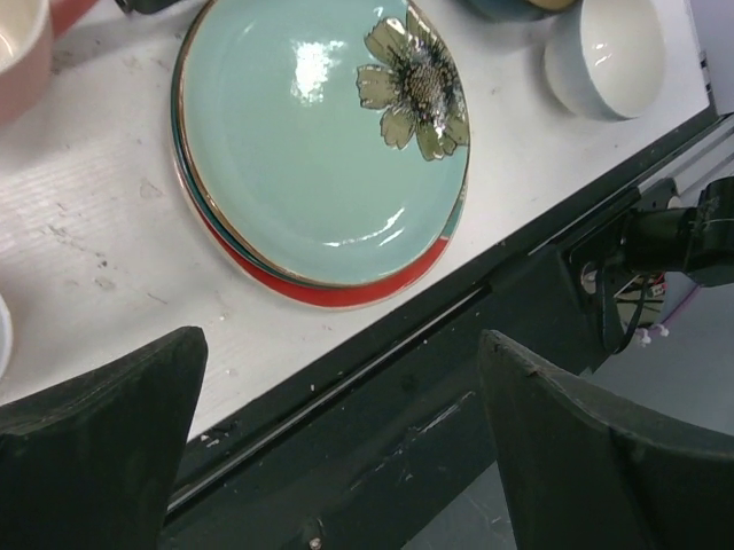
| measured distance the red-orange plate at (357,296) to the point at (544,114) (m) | 0.27 |
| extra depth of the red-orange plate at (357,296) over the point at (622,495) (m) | 0.26 |
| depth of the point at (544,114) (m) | 0.46 |
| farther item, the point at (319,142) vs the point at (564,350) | point at (564,350) |
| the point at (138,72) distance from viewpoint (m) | 0.28 |
